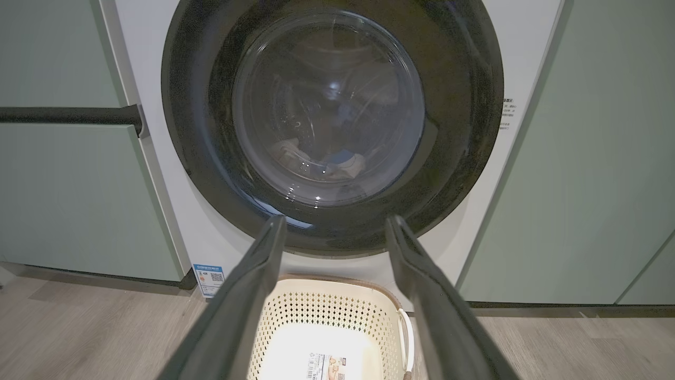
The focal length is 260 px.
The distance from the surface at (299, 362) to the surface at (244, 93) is 53.5 cm.
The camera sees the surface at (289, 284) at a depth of 55.6 cm.
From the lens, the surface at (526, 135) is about 38.8 cm away.
